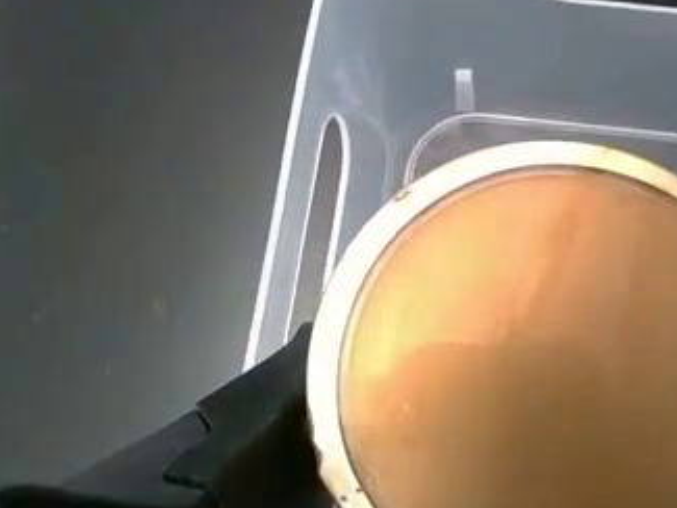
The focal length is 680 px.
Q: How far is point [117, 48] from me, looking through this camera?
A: 24.7 centimetres
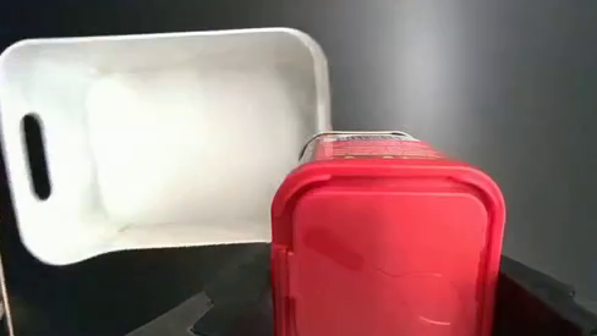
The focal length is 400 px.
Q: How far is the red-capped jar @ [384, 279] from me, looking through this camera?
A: 7.7 centimetres
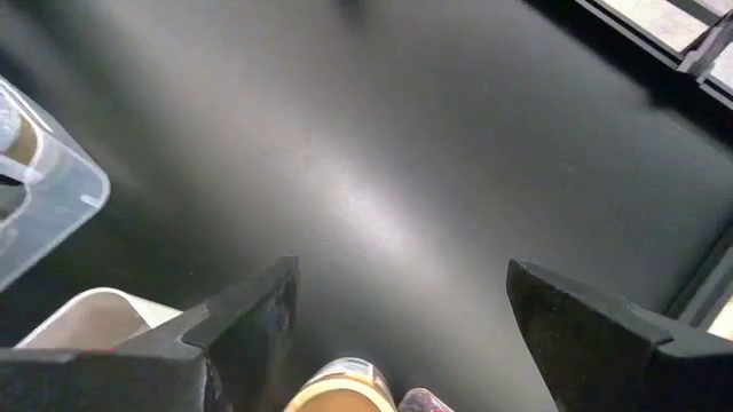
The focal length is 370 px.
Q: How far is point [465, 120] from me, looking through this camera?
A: 33.7 centimetres
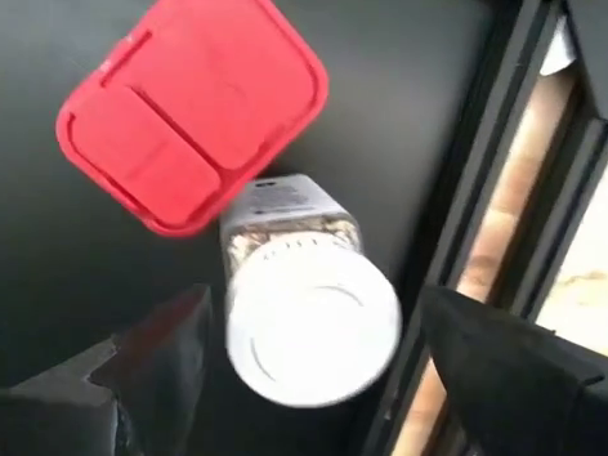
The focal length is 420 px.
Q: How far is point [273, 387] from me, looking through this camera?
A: 10.4 centimetres
